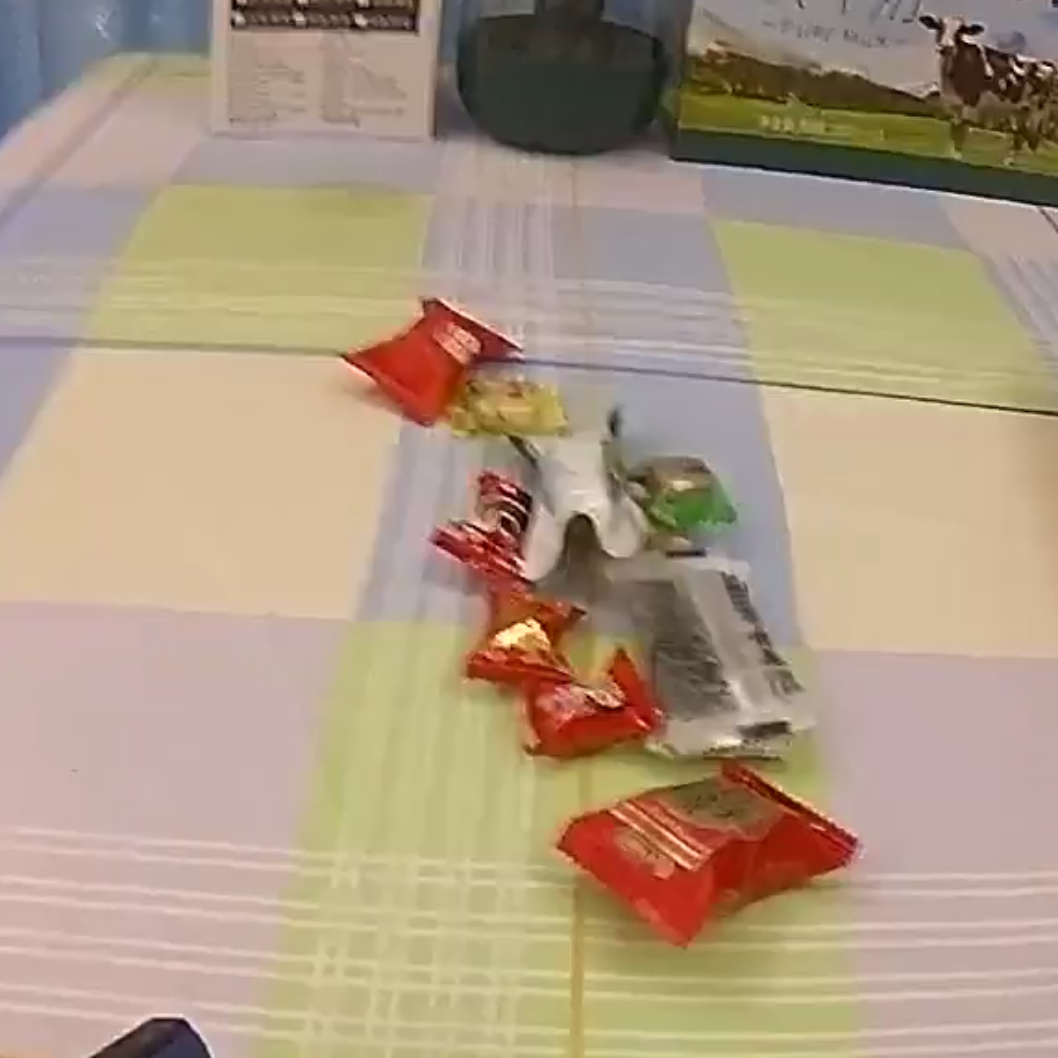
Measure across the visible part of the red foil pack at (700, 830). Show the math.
Real span ≈ 3.5 cm
Edges: (678, 785), (739, 907)
Span in the image = √((739 - 678)² + (907 - 785)²) = 136 px
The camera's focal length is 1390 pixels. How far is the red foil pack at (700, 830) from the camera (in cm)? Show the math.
Depth = focal length × real span / span in the image = 1390 × 3.5 / 136 = 35.8 cm
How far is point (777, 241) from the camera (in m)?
0.698
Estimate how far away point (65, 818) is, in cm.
36.2
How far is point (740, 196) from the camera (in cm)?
74.3
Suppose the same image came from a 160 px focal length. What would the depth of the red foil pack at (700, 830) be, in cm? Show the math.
Depth = focal length × real span / span in the image = 160 × 3.5 / 136 = 4.1 cm
